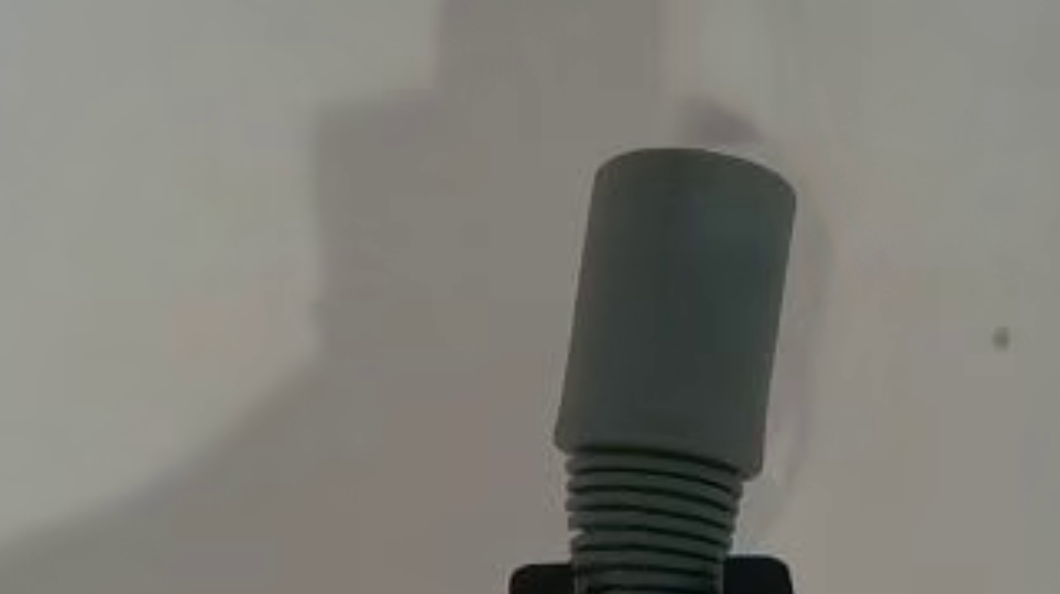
For the plain grey cuff, the width is 3cm.
From where the picture was taken, the plain grey cuff is about 17cm away.
The estimate for the length of the plain grey cuff is 4cm.
